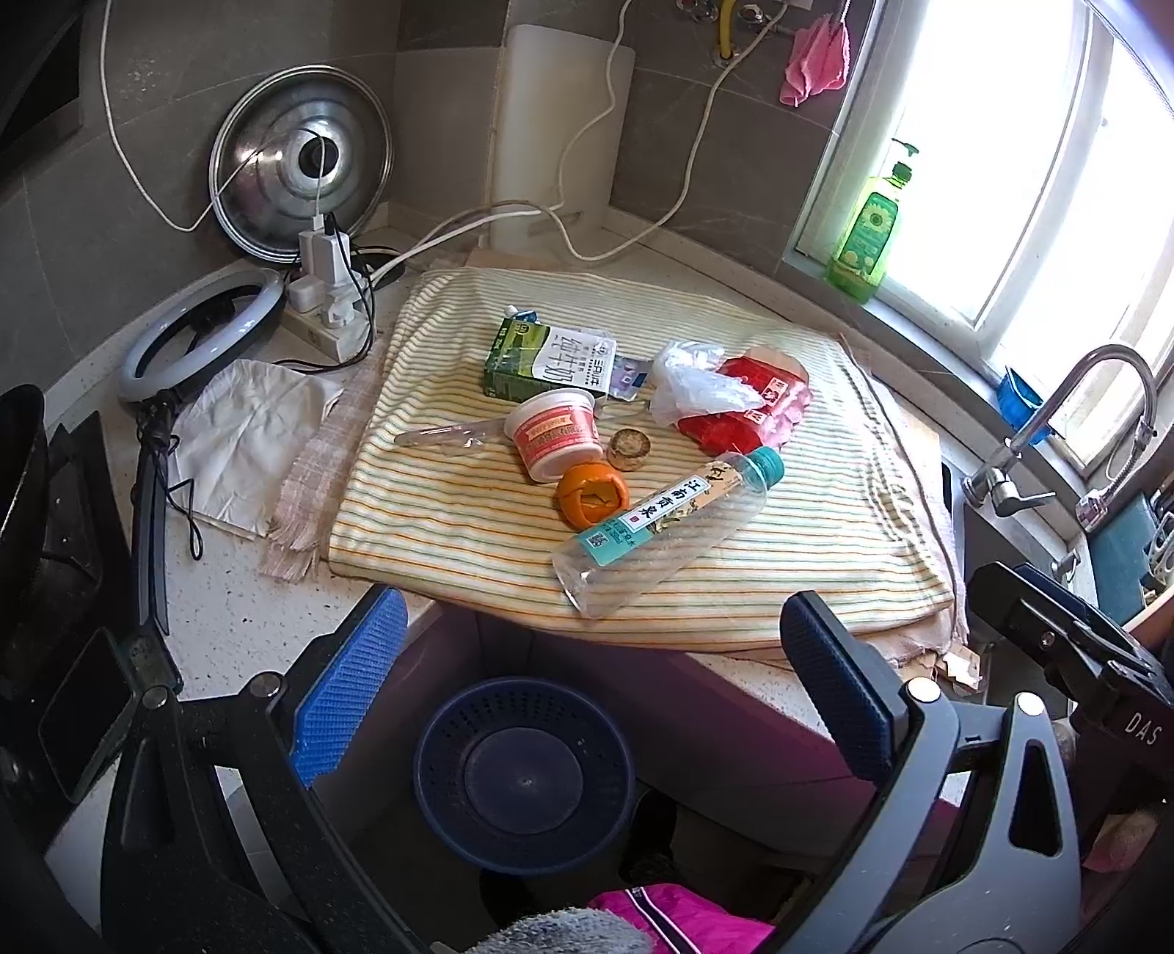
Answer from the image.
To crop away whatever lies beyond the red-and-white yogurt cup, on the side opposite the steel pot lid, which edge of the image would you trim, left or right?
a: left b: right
b

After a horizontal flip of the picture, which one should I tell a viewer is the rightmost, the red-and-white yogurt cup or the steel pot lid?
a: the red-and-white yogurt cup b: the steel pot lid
b

